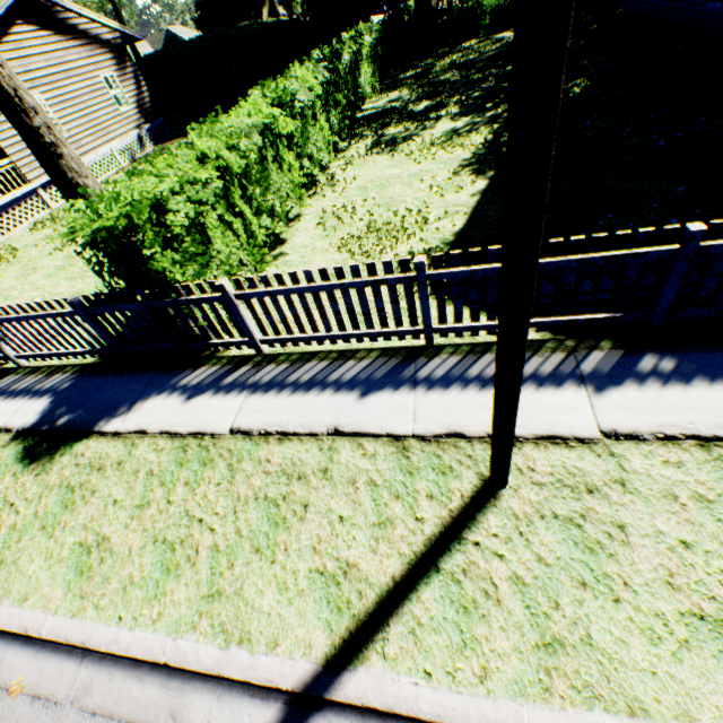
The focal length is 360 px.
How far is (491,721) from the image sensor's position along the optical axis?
2264 mm

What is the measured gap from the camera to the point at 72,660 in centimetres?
314

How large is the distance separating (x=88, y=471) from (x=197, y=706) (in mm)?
3012

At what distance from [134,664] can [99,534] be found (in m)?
1.37

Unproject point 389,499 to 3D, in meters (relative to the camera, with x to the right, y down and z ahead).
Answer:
(0.26, 1.30, 3.39)

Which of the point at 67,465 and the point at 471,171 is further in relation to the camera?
the point at 471,171

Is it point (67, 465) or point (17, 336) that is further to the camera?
point (17, 336)

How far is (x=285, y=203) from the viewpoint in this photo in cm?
766

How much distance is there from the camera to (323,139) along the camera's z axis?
34.7 feet

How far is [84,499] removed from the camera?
417cm

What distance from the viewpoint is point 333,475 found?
3.69m

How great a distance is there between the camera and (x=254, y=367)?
5.16m

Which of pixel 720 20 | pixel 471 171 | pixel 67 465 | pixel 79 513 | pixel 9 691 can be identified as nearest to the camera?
pixel 9 691

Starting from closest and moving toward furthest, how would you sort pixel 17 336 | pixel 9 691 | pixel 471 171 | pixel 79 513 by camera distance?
pixel 9 691 < pixel 79 513 < pixel 17 336 < pixel 471 171

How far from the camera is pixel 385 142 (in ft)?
38.3

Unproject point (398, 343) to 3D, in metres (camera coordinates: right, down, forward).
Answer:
(0.51, -0.24, 4.99)

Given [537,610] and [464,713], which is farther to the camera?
[537,610]

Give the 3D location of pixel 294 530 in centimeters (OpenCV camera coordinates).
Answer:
(-63, 158, 338)

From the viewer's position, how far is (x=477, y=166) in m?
8.70

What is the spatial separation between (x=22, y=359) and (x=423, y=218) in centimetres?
810

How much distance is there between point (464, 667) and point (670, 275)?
3961 mm

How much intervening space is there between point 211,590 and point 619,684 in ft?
10.1

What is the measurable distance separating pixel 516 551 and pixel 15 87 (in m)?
9.24
